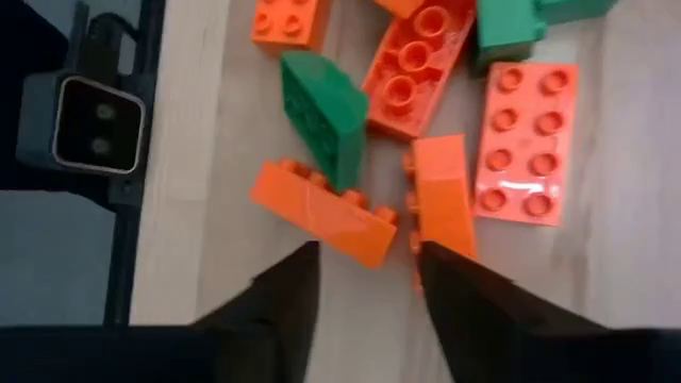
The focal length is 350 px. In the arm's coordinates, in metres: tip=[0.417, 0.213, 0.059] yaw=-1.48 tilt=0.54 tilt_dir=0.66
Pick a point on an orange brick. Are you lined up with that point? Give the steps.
Orange brick: at (419, 48)
Going straight down, the gripper lands at: (390, 245)
Gap right in the image ~ 0.012 m
Gap up in the image ~ 0.083 m
Image right, in the arm's axes = (cos(yaw), sin(yaw)) = (cos(-1.48), sin(-1.48)) = (0.091, -0.996)
Image up, in the arm's axes = (-sin(yaw), cos(yaw)) = (0.996, 0.091)
Move = gap right * image right + gap up * image up = 0.012 * (0.091, -0.996) + 0.083 * (0.996, 0.091) = (0.084, -0.004) m
Goal = tip + move = (0.417, 0.213) + (0.084, -0.004) = (0.501, 0.209) m
Length of the move = sqrt(0.084**2 + (-0.004)**2) = 0.084 m
Lined up (within 0.02 m)? 0.084 >= 0.02, so no
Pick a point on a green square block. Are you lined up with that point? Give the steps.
Green square block: at (325, 102)
Going straight down, the gripper lands at: (390, 245)
Gap right in the image ~ -0.019 m
Gap up in the image ~ 0.052 m
Image right, in the arm's axes = (cos(yaw), sin(yaw)) = (cos(-1.48), sin(-1.48)) = (0.091, -0.996)
Image up, in the arm's axes = (-sin(yaw), cos(yaw)) = (0.996, 0.091)
Move = gap right * image right + gap up * image up = -0.019 * (0.091, -0.996) + 0.052 * (0.996, 0.091) = (0.050, 0.024) m
Goal = tip + move = (0.417, 0.213) + (0.050, 0.024) = (0.467, 0.237) m
Length of the move = sqrt(0.050**2 + 0.024**2) = 0.055 m
Lined up (within 0.02 m)? 0.055 >= 0.02, so no
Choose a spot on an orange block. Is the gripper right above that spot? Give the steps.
Orange block: at (530, 86)
Going straight down, the gripper lands at: (390, 245)
Gap right in the image ~ 0.055 m
Gap up in the image ~ 0.063 m
Image right, in the arm's axes = (cos(yaw), sin(yaw)) = (cos(-1.48), sin(-1.48)) = (0.091, -0.996)
Image up, in the arm's axes = (-sin(yaw), cos(yaw)) = (0.996, 0.091)
Move = gap right * image right + gap up * image up = 0.055 * (0.091, -0.996) + 0.063 * (0.996, 0.091) = (0.068, -0.049) m
Goal = tip + move = (0.417, 0.213) + (0.068, -0.049) = (0.485, 0.164) m
Length of the move = sqrt(0.068**2 + (-0.049)**2) = 0.084 m
Lined up (within 0.02 m)? 0.084 >= 0.02, so no
